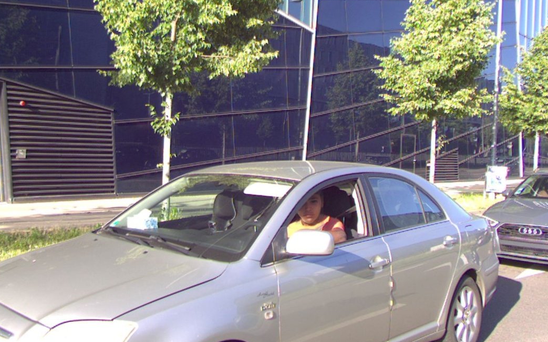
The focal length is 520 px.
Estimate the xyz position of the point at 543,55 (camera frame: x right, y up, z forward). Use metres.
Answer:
(11.14, 4.73, 24.17)

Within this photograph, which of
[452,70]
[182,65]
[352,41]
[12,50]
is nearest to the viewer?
[182,65]

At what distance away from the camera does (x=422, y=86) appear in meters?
15.2

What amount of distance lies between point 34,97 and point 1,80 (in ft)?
2.65

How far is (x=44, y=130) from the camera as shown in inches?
446

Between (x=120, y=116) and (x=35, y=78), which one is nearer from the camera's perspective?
(x=35, y=78)

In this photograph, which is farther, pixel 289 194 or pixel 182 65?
pixel 182 65

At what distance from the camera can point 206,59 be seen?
28.6ft

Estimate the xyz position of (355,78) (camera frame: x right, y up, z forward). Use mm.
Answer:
(3116, 3486, 21160)

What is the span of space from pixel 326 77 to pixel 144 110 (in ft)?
27.6

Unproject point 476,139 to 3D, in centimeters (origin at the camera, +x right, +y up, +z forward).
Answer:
(1063, 169, 3023)

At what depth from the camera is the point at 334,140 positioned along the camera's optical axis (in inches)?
797

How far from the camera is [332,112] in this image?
2000 centimetres

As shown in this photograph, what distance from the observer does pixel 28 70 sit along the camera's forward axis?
1086cm

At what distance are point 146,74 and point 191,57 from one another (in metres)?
0.85

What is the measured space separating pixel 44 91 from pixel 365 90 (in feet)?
44.8

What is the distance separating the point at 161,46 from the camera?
29.6ft

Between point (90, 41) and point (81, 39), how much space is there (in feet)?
0.81

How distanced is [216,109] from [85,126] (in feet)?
14.5

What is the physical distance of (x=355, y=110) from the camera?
834 inches

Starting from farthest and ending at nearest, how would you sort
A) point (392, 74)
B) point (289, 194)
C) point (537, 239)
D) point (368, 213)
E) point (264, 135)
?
point (264, 135) > point (392, 74) > point (537, 239) > point (368, 213) > point (289, 194)

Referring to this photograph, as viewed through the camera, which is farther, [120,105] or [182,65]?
[120,105]

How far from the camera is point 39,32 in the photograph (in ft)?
36.3
